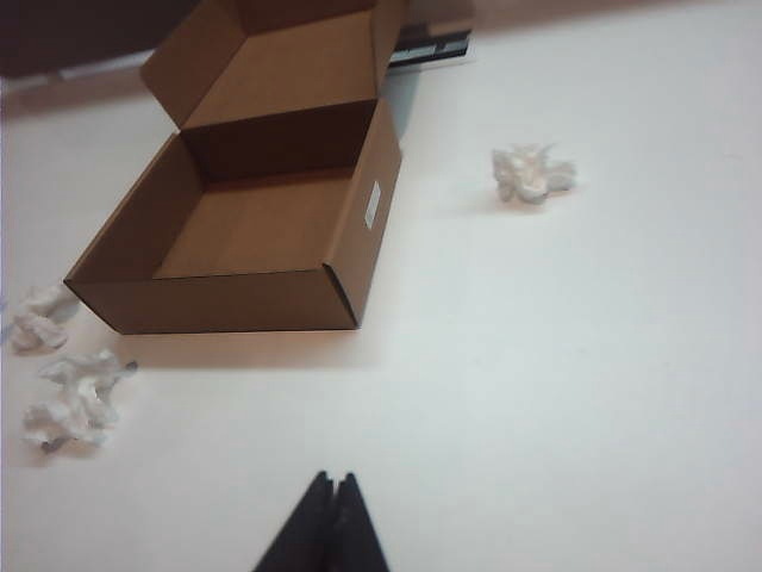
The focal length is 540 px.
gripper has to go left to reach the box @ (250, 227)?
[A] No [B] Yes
B
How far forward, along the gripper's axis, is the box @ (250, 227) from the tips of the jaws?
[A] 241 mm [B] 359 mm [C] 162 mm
B
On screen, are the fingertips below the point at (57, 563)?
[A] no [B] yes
A
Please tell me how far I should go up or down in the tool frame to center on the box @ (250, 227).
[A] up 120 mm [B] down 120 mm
B
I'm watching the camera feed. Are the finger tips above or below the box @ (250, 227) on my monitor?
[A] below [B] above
A
